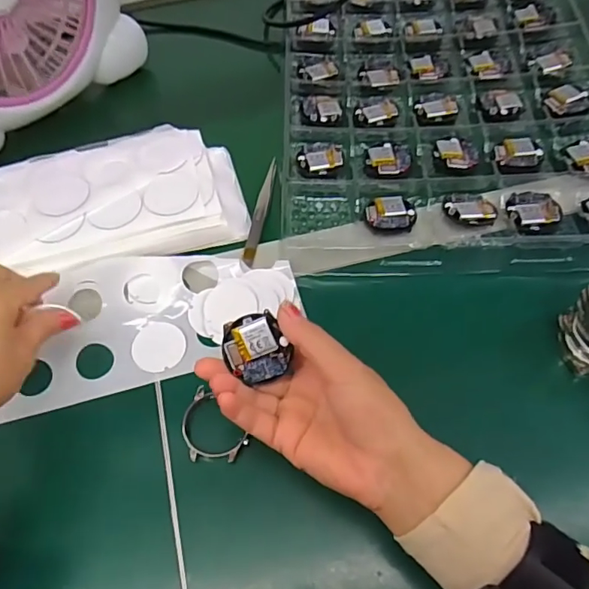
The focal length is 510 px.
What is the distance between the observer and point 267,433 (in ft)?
0.957

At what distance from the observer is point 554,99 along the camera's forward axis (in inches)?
19.84

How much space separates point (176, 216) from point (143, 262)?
45 millimetres

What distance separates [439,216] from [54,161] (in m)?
0.329

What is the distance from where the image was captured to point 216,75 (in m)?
0.611

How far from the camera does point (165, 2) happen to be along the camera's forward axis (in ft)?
2.153

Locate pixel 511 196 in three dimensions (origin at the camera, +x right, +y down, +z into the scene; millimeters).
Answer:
(180, -79, 443)

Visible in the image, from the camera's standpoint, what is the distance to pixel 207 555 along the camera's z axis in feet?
0.988

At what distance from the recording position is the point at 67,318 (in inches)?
13.24

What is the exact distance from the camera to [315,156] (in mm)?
473

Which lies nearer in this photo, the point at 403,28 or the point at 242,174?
the point at 242,174

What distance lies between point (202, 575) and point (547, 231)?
0.363 metres

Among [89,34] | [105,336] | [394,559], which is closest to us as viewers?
[394,559]

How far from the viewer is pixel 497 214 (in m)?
0.423

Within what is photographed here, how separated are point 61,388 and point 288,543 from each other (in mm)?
198

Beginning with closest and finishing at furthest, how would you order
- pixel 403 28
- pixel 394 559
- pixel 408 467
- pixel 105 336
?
1. pixel 408 467
2. pixel 394 559
3. pixel 105 336
4. pixel 403 28

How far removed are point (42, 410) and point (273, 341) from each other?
7.32 inches

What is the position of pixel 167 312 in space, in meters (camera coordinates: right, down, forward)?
(-0.099, 0.015, 0.391)

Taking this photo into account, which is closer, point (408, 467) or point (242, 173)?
point (408, 467)

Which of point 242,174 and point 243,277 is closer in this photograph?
point 243,277

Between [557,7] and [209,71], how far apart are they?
378 mm

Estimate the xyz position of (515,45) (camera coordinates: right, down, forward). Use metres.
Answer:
(0.224, -0.250, 0.561)

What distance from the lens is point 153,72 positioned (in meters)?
0.604
